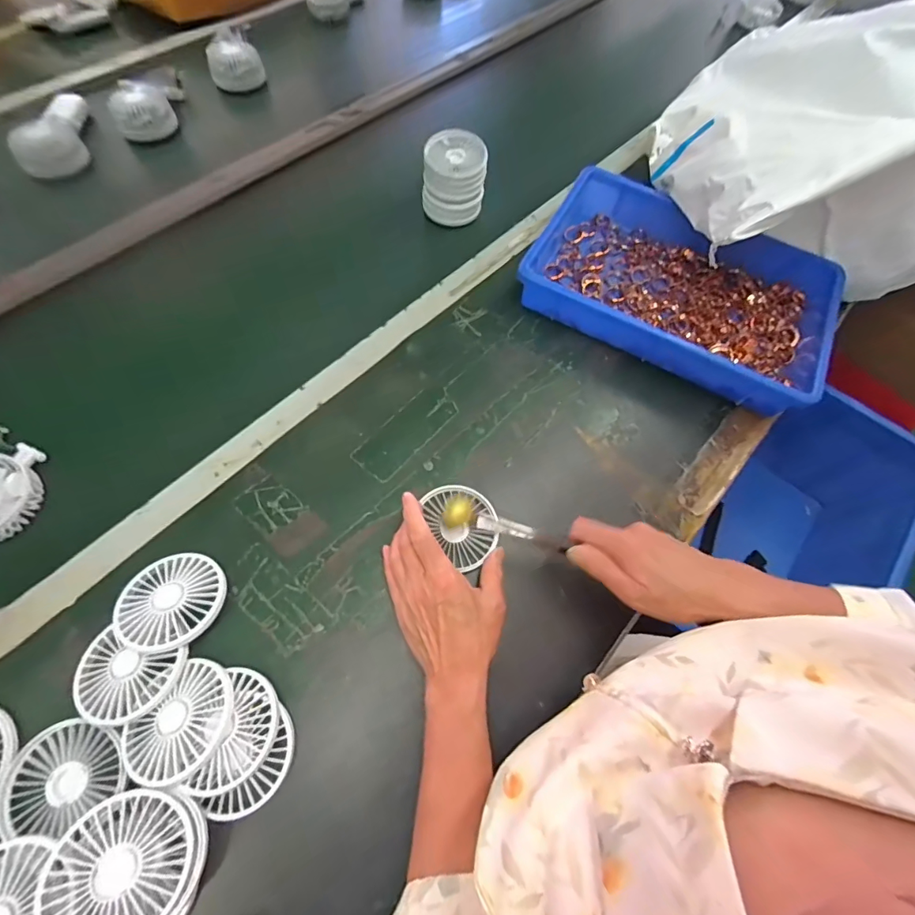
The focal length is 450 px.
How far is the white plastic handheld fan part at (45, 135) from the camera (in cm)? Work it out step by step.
Opposite edges: (57, 95), (57, 180)
True size ≈ 13.0 cm
Apparent size = 180 − 95 = 85 px
Depth = focal length × true size ÷ apparent size = 450 × 13.0 ÷ 85 = 68.8 cm
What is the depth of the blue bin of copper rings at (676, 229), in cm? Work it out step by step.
Opposite edges: (527, 250), (827, 374)
True size ≈ 42.5 cm
Apparent size = √((827 − 527)² + (374 − 250)²) = 325 px
Depth = focal length × true size ÷ apparent size = 450 × 42.5 ÷ 325 = 58.8 cm
